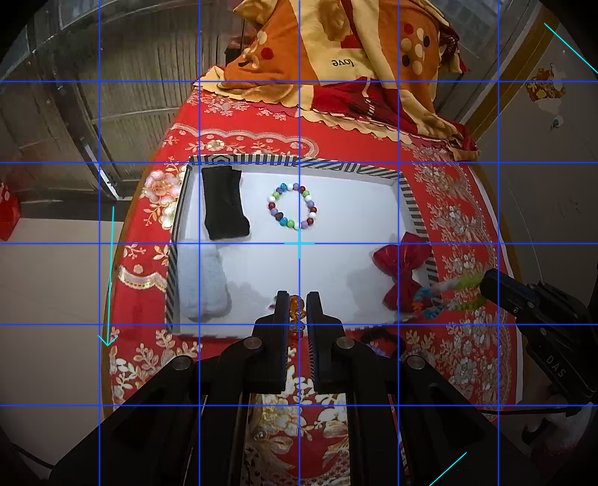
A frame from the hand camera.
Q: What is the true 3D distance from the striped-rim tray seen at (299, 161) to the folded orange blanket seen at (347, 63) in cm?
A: 34.8 centimetres
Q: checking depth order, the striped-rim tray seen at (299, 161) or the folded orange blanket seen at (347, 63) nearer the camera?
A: the striped-rim tray
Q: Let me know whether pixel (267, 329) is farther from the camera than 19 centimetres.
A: no
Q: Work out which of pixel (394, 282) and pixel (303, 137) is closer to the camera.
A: pixel (394, 282)
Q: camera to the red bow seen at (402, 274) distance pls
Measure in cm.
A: 28.0 centimetres
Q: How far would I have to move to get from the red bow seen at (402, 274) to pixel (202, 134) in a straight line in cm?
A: 38.4 centimetres
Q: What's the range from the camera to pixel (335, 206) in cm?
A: 32.4 centimetres
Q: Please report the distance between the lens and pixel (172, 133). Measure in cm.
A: 31.4 centimetres
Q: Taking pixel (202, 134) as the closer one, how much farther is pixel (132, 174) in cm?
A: 64.3 centimetres
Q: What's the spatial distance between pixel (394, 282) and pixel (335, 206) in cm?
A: 13.6 centimetres
